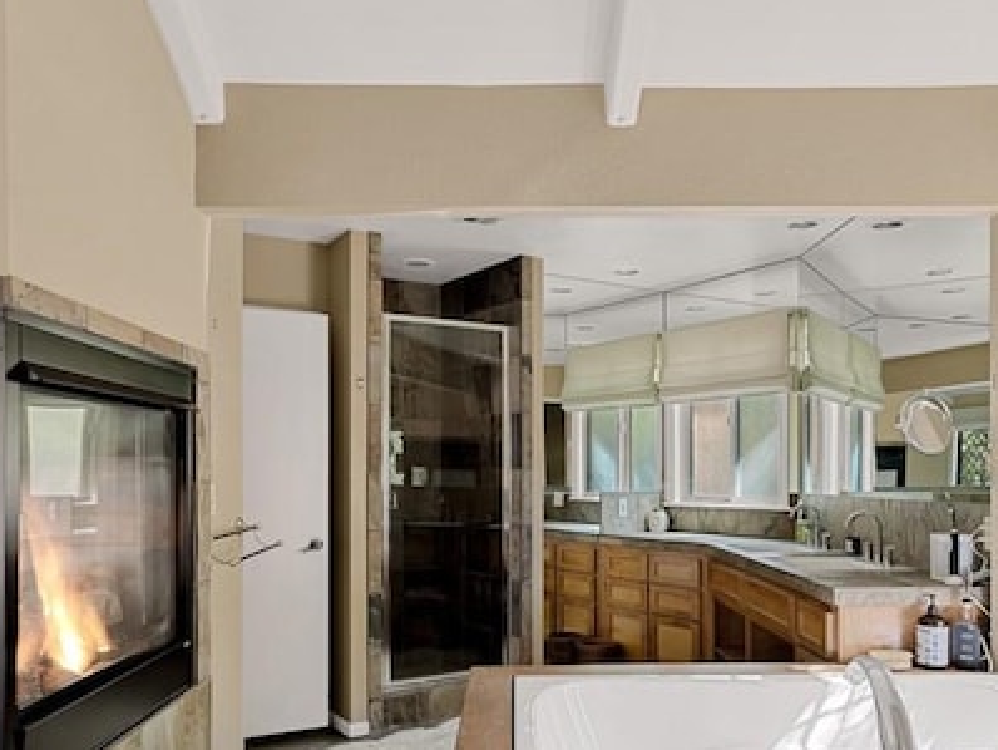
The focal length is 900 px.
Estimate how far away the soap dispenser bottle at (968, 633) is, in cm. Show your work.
Endpoints: (967, 596), (968, 669)
Real size: about 23.0 cm
Size in pixels = sqrt((968 - 967)^2 + (669 - 596)^2) = 73 px
Distance from the camera = focal length * real size / size in pixels = 900 * 23.0 / 73 = 283.6 cm
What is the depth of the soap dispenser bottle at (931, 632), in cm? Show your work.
Endpoints: (931, 595), (931, 669)
Real size: about 23.4 cm
Size in pixels = 669 - 595 = 74 px
Distance from the camera = focal length * real size / size in pixels = 900 * 23.4 / 74 = 284.6 cm
